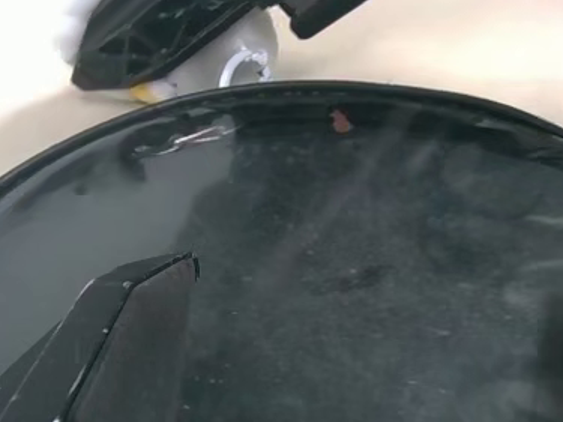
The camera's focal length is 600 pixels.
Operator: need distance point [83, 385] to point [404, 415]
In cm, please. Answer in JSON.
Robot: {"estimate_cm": 5}
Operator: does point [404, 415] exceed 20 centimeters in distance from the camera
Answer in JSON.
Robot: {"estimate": false}
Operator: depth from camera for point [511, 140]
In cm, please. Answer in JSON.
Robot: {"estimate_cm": 13}
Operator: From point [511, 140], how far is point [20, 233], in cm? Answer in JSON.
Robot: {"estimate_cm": 12}
